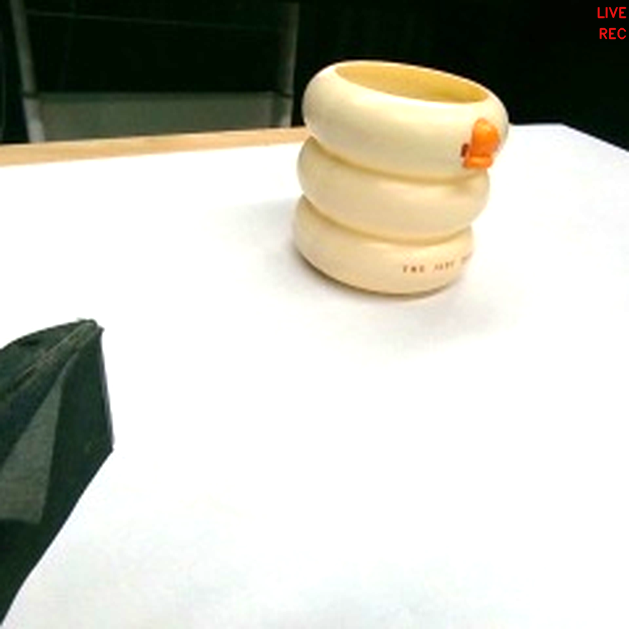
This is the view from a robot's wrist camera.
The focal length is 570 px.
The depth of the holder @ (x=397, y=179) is 10 in.
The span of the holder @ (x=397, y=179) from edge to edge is 4 in.
